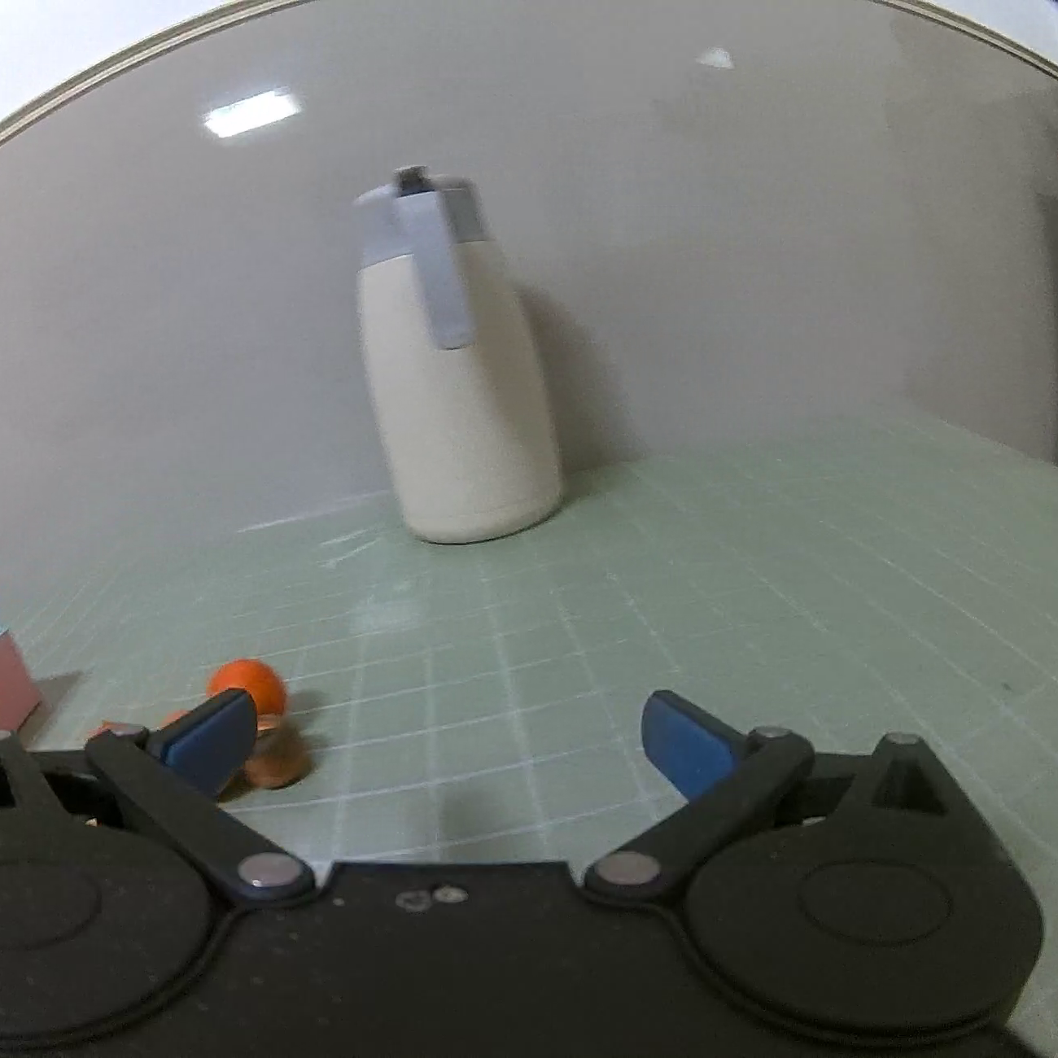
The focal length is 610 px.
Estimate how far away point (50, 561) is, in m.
0.572
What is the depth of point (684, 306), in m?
0.492
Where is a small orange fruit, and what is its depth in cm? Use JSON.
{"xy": [264, 681], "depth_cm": 25.8}
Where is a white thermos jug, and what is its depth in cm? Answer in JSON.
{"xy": [455, 380], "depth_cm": 38.4}
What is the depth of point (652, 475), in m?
0.477
